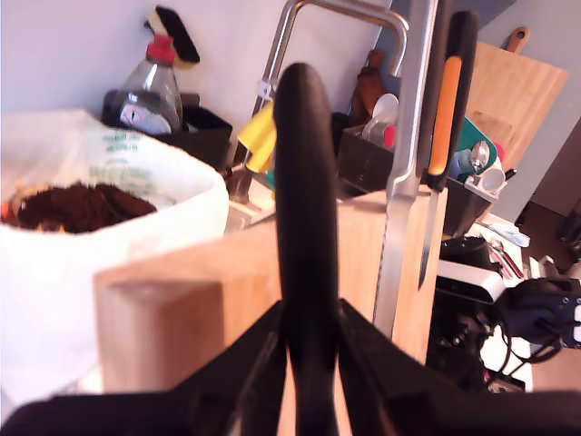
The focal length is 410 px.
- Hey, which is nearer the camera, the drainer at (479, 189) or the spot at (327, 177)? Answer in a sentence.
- Between the drainer at (479, 189) and the spot at (327, 177), the lens is nearest to the spot at (327, 177).
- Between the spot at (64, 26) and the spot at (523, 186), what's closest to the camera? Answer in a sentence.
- Of the spot at (523, 186) and the spot at (64, 26), the one nearer the lens is the spot at (64, 26).
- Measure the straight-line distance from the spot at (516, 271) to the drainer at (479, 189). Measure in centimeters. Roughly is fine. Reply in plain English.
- Straight-line distance, the spot at (516, 271) to the drainer at (479, 189): 25 cm.
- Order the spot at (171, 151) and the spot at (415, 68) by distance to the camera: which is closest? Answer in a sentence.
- Measured from the camera, the closer of the spot at (171, 151) and the spot at (415, 68) is the spot at (415, 68).
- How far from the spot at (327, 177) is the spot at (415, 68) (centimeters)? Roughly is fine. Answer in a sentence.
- The real-world distance between the spot at (415, 68) and the spot at (327, 177) is approximately 17 cm.
